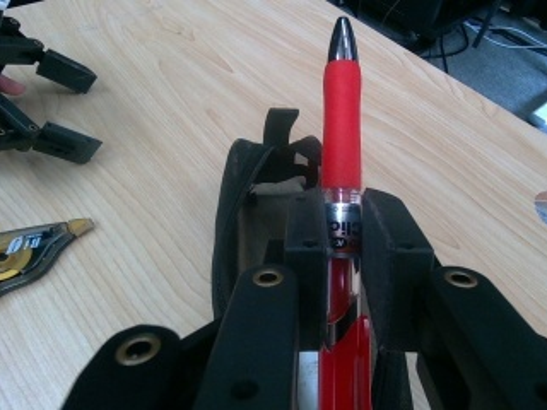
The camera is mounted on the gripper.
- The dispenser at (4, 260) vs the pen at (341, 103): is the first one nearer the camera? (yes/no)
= no
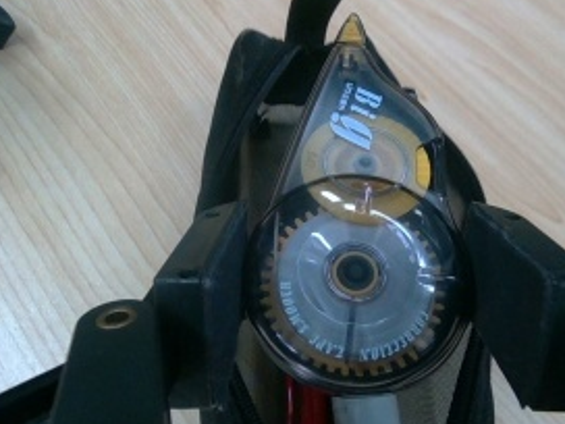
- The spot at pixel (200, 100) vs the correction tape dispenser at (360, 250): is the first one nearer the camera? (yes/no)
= no
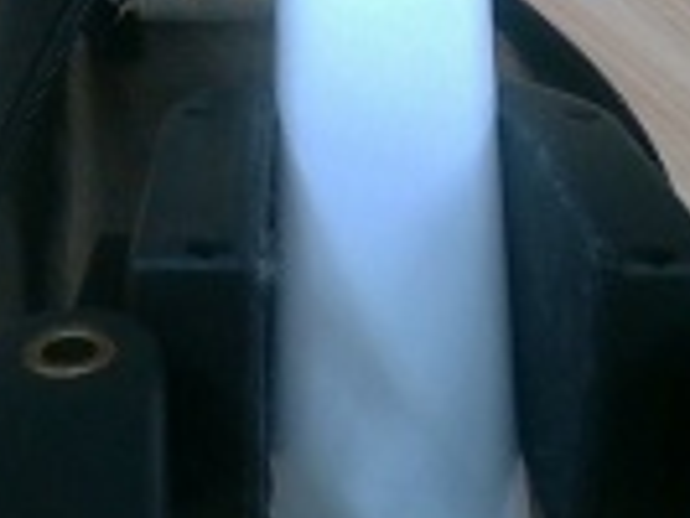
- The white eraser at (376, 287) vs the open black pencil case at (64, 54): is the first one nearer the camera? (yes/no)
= yes
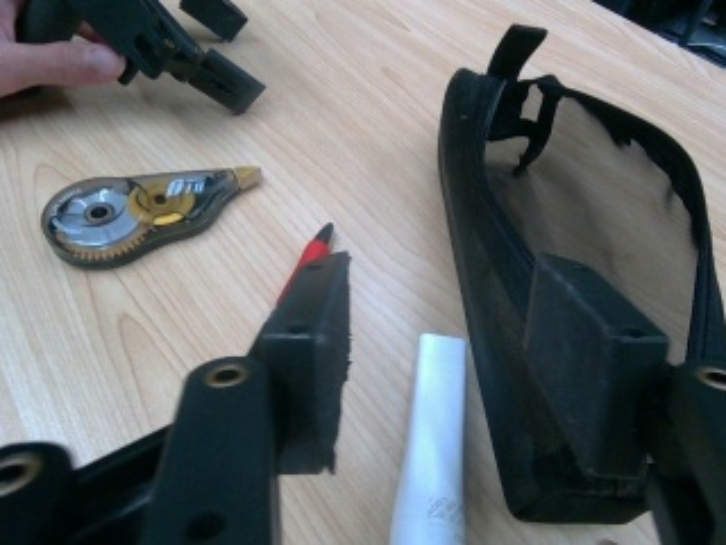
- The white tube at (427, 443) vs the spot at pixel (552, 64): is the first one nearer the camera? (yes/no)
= yes
